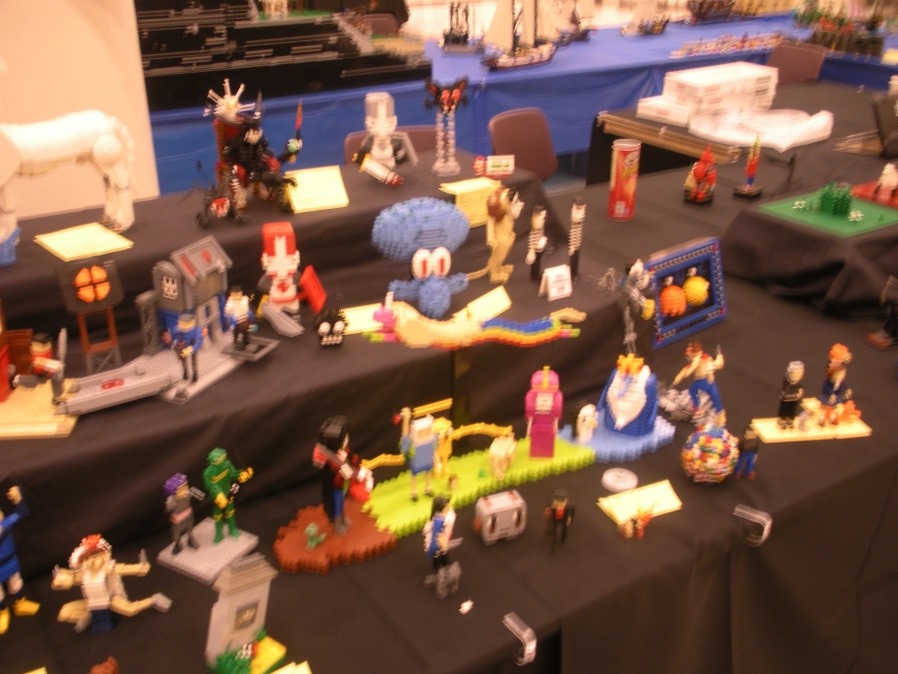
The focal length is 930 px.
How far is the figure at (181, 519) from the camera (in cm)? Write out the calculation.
Opposite edges: (174, 474), (180, 552)
Real size: about 10.8 cm
Apparent size = sqrt((180 - 174)^2 + (552 - 474)^2) = 78 px
Distance = focal length * real size / apparent size = 930 * 10.8 / 78 = 128.8 cm
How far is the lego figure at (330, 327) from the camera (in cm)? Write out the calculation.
Opposite edges: (331, 308), (330, 345)
Real size: about 6.1 cm
Apparent size = sqrt((331 - 330)^2 + (345 - 308)^2) = 37 px
Distance = focal length * real size / apparent size = 930 * 6.1 / 37 = 153.3 cm
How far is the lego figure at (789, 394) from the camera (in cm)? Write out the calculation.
Opposite edges: (796, 360), (788, 428)
Real size: about 11.7 cm
Apparent size = sqrt((796 - 788)^2 + (428 - 360)^2) = 68 px
Distance = focal length * real size / apparent size = 930 * 11.7 / 68 = 160.0 cm
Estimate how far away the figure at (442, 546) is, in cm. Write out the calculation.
Opposite edges: (440, 496), (443, 599)
Real size: about 13.7 cm
Apparent size = sqrt((443 - 440)^2 + (599 - 496)^2) = 103 px
Distance = focal length * real size / apparent size = 930 * 13.7 / 103 = 123.7 cm
